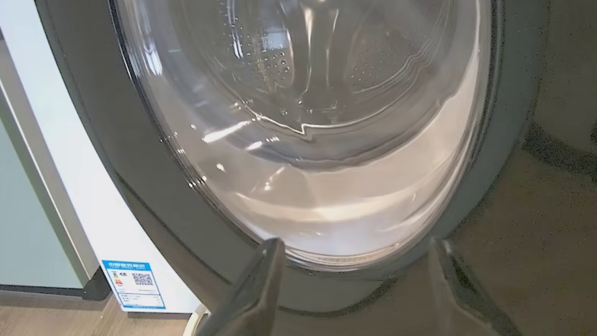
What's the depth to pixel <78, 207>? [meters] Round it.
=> 0.50 meters
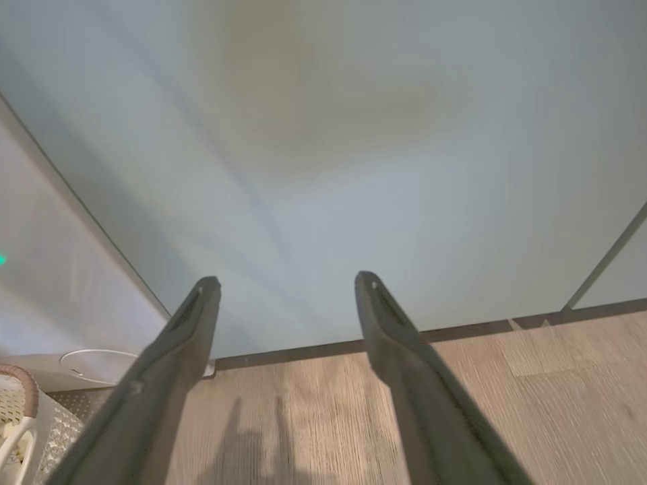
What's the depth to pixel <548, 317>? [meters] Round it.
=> 0.49 meters
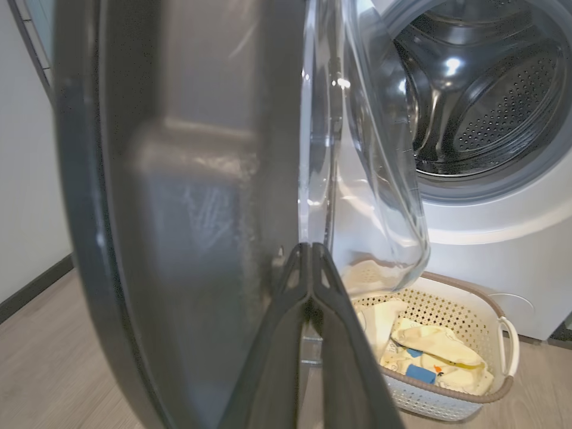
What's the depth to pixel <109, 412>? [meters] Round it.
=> 0.58 meters
